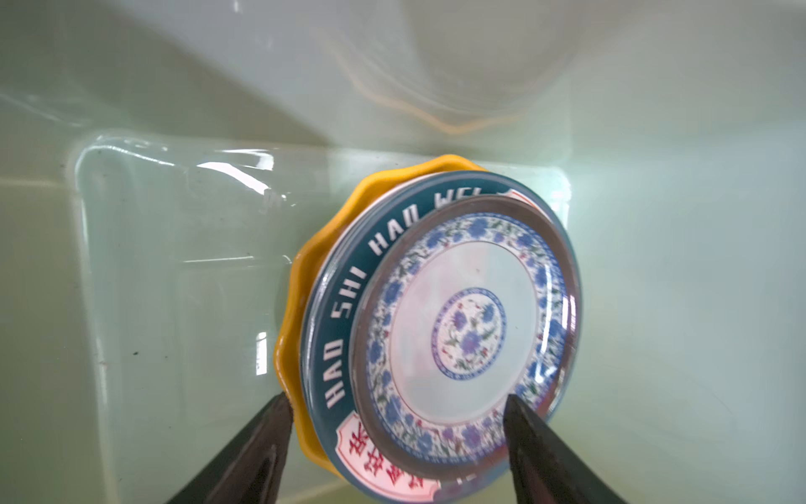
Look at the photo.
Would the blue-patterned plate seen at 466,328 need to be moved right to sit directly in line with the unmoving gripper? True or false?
false

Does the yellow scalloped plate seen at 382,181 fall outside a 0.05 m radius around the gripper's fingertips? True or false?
true

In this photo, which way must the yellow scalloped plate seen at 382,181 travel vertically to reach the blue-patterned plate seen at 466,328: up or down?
down

